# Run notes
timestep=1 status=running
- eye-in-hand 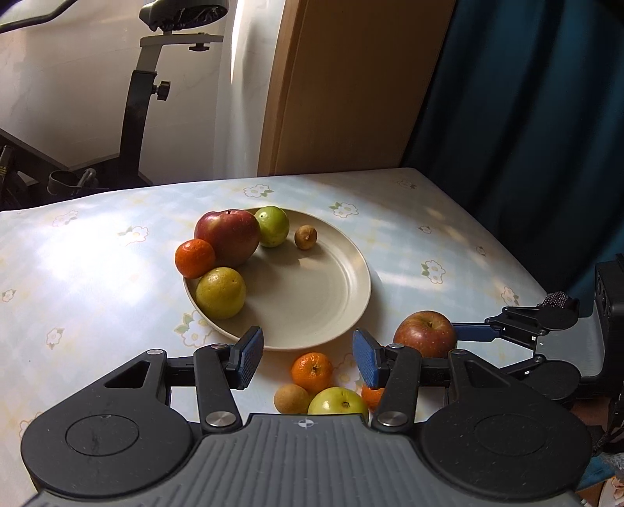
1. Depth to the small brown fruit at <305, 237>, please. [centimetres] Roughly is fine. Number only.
34
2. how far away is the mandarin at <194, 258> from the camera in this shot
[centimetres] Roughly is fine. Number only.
25
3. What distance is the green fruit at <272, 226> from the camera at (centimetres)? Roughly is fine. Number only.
32
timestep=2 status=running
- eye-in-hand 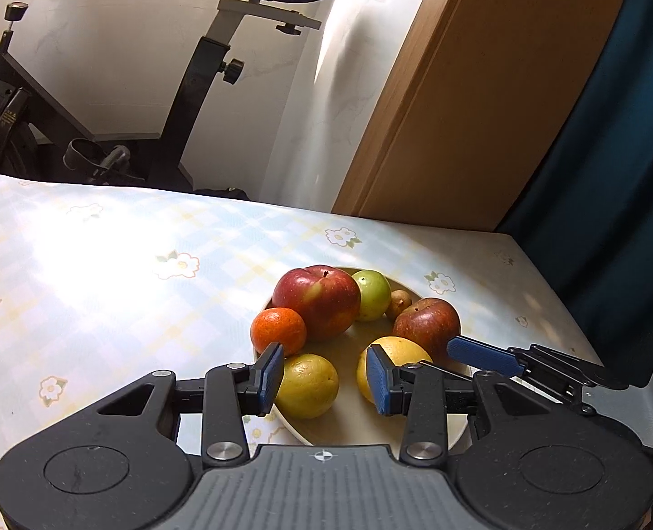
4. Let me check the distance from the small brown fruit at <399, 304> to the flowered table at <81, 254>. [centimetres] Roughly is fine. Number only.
31
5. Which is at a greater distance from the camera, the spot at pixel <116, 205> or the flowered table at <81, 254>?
spot at pixel <116, 205>
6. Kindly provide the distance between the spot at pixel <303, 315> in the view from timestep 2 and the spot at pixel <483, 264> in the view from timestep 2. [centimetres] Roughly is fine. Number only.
35
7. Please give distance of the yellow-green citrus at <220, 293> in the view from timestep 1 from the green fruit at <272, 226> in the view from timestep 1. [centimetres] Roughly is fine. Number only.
11
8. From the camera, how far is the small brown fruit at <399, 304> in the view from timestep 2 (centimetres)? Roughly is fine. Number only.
31
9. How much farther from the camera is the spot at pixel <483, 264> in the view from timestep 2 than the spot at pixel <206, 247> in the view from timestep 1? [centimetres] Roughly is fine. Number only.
23
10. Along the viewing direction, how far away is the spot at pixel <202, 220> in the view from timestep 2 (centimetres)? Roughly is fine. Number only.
35
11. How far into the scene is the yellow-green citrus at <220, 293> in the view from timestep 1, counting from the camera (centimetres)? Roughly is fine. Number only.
24
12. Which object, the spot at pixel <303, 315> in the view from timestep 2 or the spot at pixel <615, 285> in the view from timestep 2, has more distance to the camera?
spot at pixel <615, 285> in the view from timestep 2
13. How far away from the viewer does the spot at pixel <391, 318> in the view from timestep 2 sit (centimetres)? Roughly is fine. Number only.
32
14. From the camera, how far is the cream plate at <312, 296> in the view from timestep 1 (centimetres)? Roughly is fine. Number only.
31
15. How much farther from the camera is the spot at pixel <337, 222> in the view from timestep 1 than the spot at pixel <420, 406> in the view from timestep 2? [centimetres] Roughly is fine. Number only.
34
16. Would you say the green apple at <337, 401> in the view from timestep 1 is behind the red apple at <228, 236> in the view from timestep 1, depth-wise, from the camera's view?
no
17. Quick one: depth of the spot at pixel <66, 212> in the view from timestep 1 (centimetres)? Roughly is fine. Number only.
32
